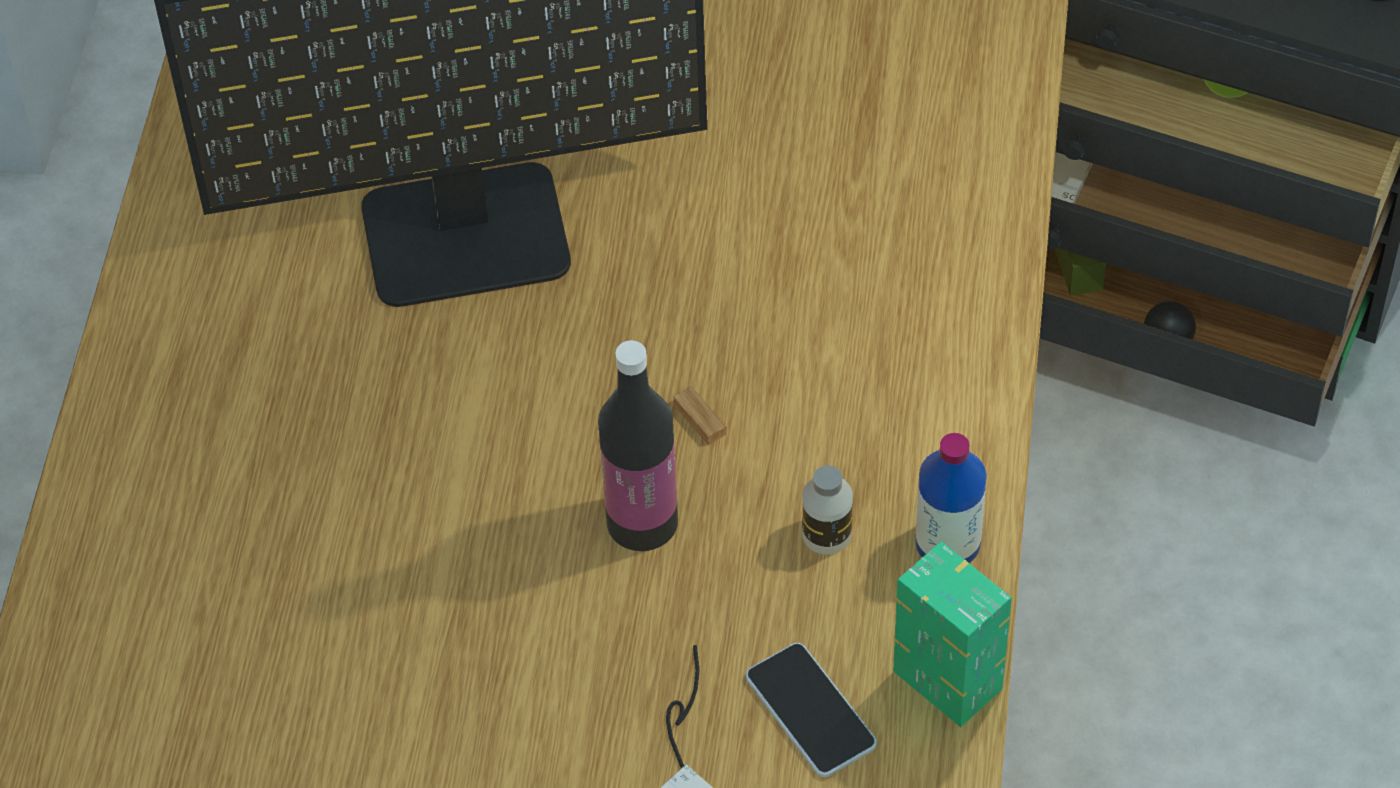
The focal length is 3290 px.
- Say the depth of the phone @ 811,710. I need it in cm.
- approx. 334 centimeters
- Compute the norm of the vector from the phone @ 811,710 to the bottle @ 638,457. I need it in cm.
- approx. 31 centimeters
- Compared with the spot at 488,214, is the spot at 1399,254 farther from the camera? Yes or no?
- yes
